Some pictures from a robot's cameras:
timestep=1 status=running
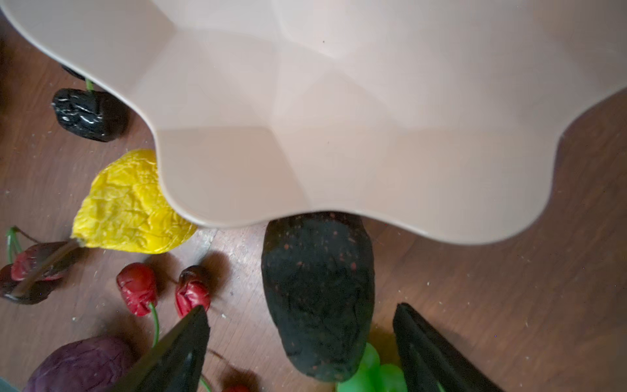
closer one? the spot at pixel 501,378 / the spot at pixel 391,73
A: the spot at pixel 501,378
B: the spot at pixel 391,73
B
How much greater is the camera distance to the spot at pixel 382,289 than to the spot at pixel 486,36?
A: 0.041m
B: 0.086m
A
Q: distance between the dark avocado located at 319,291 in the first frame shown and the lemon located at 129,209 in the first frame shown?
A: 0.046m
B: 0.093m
B
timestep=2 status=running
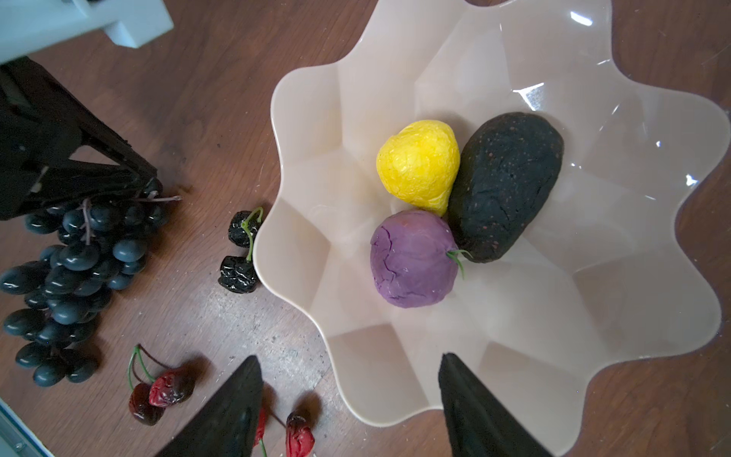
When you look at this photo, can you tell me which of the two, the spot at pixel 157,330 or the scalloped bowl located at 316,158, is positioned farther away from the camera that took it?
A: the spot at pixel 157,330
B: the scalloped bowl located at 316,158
A
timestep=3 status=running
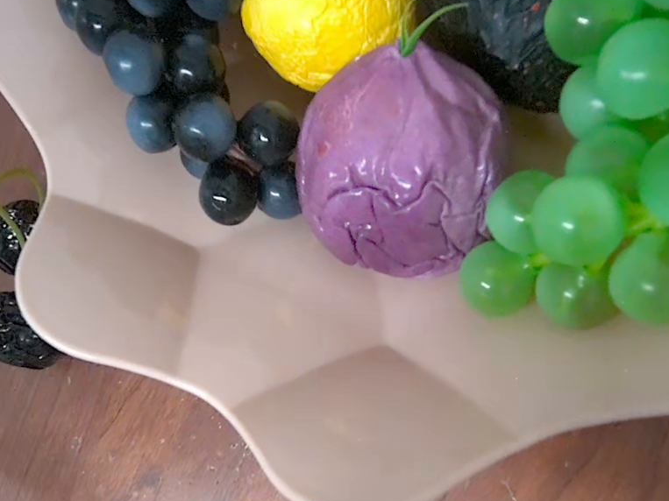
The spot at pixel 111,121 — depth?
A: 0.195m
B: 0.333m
A
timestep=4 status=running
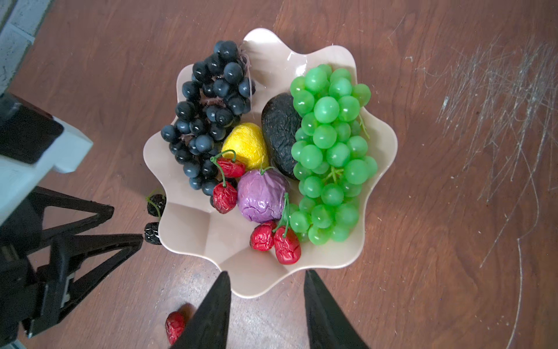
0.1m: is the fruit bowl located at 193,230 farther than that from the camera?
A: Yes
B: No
A
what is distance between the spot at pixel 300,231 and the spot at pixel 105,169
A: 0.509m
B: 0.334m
B
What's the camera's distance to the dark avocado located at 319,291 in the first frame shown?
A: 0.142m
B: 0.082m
B
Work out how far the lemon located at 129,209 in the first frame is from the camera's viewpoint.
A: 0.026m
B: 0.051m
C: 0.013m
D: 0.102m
D
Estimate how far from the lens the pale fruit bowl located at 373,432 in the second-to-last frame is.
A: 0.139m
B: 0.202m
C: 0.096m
A
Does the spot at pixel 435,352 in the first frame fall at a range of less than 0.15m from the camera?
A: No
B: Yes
B
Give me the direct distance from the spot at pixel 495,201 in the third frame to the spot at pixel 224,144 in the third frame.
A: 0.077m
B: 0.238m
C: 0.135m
A
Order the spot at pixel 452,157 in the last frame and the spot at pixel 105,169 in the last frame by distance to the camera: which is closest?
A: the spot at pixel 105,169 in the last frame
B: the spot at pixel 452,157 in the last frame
B
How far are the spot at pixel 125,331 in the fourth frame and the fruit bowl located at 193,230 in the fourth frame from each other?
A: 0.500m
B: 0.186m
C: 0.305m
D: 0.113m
B
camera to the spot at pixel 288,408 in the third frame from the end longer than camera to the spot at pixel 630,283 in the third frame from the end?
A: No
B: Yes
B
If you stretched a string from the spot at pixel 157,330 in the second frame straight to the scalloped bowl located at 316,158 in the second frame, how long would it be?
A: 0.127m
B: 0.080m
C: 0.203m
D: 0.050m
C
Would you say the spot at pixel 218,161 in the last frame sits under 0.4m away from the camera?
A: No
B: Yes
B
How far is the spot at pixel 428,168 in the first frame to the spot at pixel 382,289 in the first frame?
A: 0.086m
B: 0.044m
A
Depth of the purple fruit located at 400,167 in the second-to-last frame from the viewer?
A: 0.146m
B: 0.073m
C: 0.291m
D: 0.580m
A
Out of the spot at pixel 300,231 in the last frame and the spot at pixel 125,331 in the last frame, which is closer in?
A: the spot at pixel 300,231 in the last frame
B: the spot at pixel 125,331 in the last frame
A
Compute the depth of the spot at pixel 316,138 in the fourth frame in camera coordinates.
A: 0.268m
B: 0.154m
B
